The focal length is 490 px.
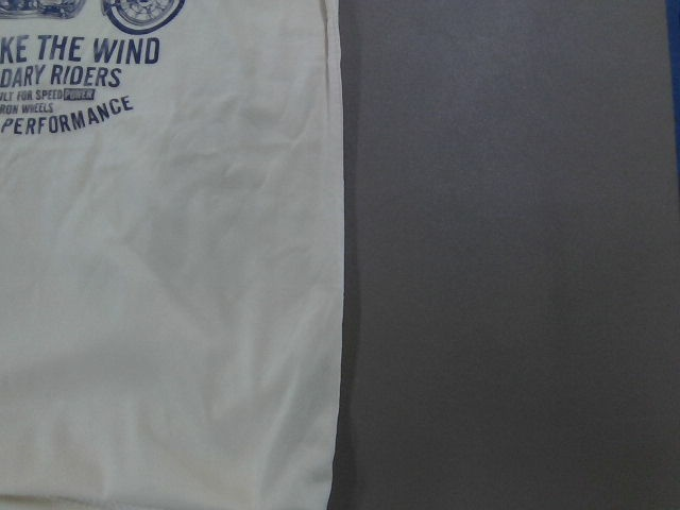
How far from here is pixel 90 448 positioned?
0.797 ft

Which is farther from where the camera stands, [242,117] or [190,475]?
[242,117]

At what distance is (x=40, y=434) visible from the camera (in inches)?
9.69

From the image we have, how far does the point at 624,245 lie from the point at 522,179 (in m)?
0.061

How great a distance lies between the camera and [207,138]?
27.7 centimetres

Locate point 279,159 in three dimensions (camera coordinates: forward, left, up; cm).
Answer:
(27.4, 3.4, 5.2)

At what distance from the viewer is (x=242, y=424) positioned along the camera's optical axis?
0.242m

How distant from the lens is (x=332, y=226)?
0.867 feet

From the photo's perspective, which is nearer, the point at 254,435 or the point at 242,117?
the point at 254,435

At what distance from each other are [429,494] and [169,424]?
13.1 centimetres

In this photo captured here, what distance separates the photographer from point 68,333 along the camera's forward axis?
0.256 m

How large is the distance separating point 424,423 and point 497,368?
0.149 ft

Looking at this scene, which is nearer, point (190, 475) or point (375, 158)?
point (190, 475)

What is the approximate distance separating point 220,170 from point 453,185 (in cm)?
12.8

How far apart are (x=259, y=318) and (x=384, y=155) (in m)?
0.111

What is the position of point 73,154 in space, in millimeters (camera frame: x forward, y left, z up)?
(277, 151, 56)

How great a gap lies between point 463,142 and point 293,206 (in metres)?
0.099

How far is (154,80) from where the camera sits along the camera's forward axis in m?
0.285

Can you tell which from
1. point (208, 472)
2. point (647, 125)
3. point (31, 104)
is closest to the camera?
point (208, 472)

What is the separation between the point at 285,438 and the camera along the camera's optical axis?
23.8 centimetres

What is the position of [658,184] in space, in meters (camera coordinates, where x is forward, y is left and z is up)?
(0.257, -0.166, 0.036)

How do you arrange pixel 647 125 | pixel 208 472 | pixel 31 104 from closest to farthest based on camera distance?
1. pixel 208 472
2. pixel 647 125
3. pixel 31 104

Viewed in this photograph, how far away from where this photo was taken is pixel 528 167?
263 mm
